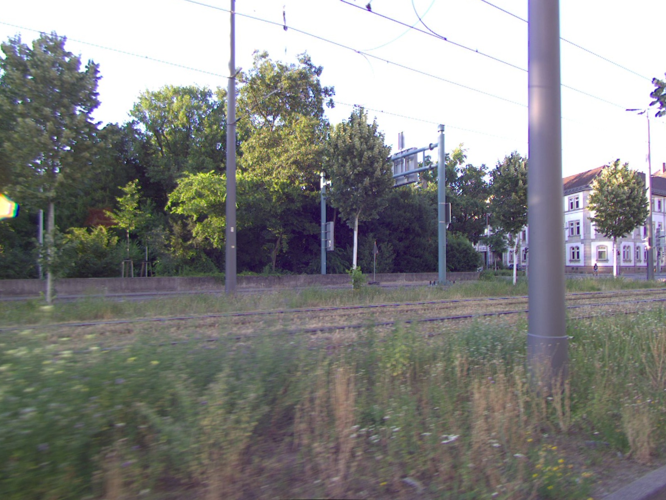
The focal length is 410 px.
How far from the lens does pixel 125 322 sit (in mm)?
8193

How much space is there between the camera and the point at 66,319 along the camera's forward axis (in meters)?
8.84

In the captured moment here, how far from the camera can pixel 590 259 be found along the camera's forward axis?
2393 inches

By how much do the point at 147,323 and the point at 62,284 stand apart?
1538 centimetres

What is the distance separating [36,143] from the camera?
10.4 meters

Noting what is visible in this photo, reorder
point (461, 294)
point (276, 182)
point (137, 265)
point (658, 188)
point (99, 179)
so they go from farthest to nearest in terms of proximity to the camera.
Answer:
point (658, 188)
point (99, 179)
point (137, 265)
point (276, 182)
point (461, 294)

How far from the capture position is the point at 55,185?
10.8 metres

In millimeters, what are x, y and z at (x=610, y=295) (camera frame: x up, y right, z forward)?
(-1594, 10117, 15120)

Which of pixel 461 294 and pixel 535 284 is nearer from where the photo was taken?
pixel 535 284

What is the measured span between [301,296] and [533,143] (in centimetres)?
985

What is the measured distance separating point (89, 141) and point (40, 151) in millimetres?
1518

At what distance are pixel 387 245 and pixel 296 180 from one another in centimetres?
864

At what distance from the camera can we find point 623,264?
60.8 m

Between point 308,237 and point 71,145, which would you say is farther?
point 308,237

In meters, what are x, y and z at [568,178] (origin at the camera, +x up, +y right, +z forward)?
(11.44, 39.66, 69.60)

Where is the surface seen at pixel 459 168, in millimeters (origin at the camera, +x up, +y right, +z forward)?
(11725, 19010, 62180)

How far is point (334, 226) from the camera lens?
3500 centimetres

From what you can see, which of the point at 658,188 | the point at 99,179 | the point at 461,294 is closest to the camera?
the point at 461,294

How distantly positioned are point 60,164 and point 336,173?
29.6 feet

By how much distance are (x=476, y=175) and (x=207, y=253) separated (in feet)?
139

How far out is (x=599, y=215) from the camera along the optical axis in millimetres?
27636

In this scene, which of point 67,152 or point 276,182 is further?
point 276,182

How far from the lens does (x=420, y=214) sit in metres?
34.2
